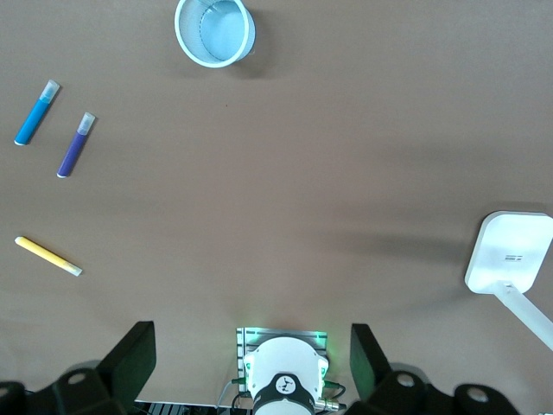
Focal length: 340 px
Find the distance between point (235, 206) and the blue cup @ (213, 33). A rough figure will do.

approx. 28 centimetres

Of point (337, 18) and point (96, 234), is the latter farther from the camera?

yes

Compute the norm of the vector from point (45, 70) to point (502, 162). A rough figure will do.

approx. 75 centimetres

Check whether point (281, 229) lies at a greater depth than the blue cup @ (213, 33).

yes

Quick one: depth of point (235, 206)? A rough figure will do.

approx. 60 centimetres

Of point (502, 162) and point (351, 273), which lies nearer to the camera?

point (502, 162)

Please verify whether the lens is less than 110 centimetres from point (45, 70).

yes

